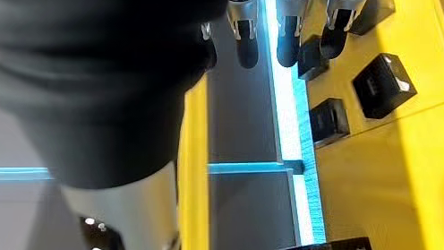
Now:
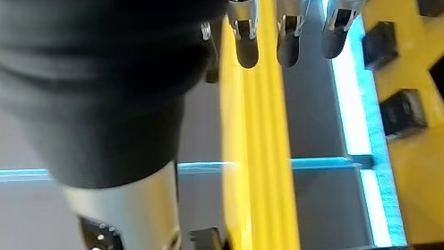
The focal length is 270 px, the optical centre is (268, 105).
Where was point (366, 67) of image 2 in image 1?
[300, 77]
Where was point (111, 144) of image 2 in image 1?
on the gripper
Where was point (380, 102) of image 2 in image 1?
[310, 110]
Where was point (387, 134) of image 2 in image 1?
[314, 140]
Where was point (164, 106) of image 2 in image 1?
on the gripper
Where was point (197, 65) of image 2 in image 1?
on the gripper
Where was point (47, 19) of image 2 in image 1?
on the gripper
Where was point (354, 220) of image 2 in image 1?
[283, 224]
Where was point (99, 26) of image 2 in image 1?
on the gripper
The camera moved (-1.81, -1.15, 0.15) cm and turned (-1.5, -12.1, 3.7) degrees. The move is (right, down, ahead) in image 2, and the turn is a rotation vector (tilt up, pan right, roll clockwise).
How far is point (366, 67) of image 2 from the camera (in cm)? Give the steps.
Match in image 1: (300, 77)
Lens distortion: small
Corrected for the turn = (300, 77) rotated by (1.5, 12.1, -3.7) degrees = (358, 64)
Parallax in x = 358 - 366 = -8 px, too small to triangulate
Depth by eye: about 76.2 cm
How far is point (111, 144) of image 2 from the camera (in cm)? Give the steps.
Match in image 1: it moves with the camera, so can't triangulate
Depth by eye: about 7.8 cm
